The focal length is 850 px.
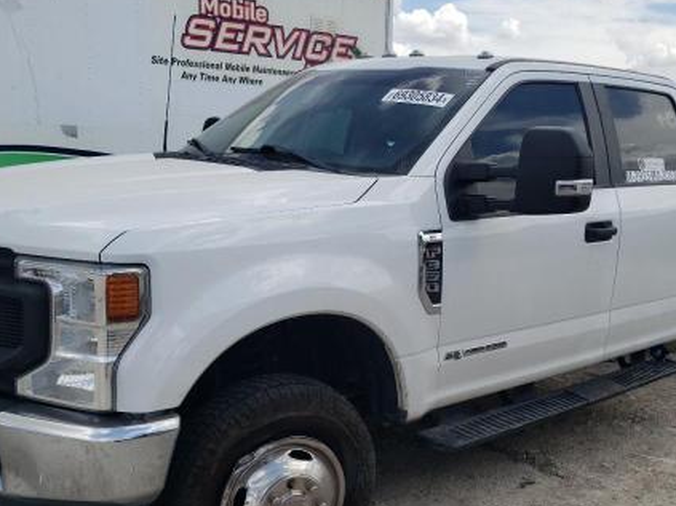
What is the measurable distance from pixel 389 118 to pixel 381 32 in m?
5.88

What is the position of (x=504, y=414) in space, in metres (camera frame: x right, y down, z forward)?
(0.76, 0.74, 3.89)

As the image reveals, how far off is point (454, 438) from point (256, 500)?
991mm

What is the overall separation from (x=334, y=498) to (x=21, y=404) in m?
1.18

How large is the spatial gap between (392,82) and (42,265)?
197 cm

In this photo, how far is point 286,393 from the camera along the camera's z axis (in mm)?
2948

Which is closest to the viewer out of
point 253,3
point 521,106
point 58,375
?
point 58,375

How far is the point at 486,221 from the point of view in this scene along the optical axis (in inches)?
138

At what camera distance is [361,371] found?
3.49m

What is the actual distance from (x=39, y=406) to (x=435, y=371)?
1548mm

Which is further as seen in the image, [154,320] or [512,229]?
[512,229]

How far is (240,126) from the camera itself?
4240mm

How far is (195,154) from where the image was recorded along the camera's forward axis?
13.6ft

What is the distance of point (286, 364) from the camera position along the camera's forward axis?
135 inches

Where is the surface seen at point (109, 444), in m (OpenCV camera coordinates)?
(-0.68, 0.57, 2.53)

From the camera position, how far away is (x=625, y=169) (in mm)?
4364

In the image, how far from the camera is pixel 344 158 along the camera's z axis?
3.59 meters

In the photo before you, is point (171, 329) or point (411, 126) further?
point (411, 126)

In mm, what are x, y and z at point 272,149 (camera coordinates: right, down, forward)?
(-292, -462, 3820)

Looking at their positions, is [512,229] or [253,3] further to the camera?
[253,3]

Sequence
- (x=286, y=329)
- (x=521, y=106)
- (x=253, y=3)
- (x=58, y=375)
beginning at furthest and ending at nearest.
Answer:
(x=253, y=3) → (x=521, y=106) → (x=286, y=329) → (x=58, y=375)

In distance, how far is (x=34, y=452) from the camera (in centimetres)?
257

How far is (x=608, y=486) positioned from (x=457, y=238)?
1.57m
